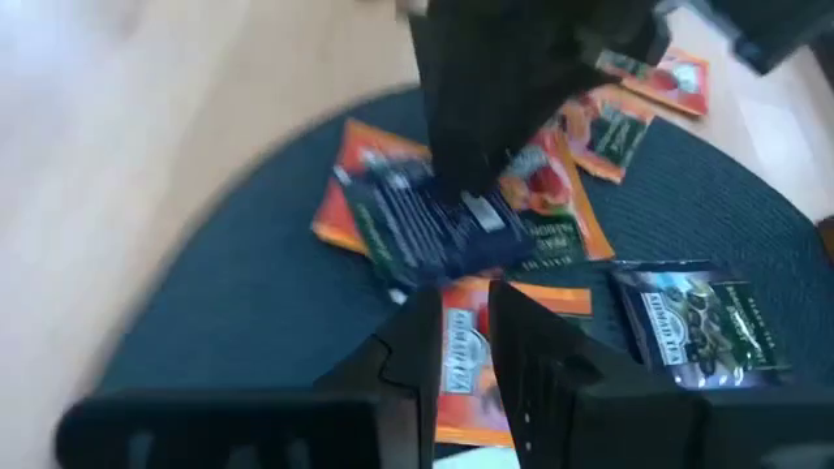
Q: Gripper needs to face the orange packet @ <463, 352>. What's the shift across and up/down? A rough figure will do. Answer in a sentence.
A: Shift it 1cm to the right and 4cm down.
